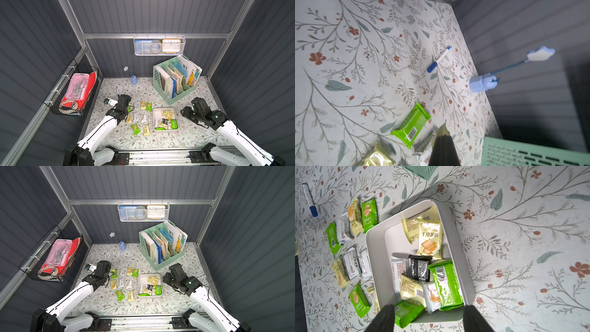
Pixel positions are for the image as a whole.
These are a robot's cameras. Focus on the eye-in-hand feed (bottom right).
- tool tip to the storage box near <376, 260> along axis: 8 in
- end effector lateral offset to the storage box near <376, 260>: 5 in to the left
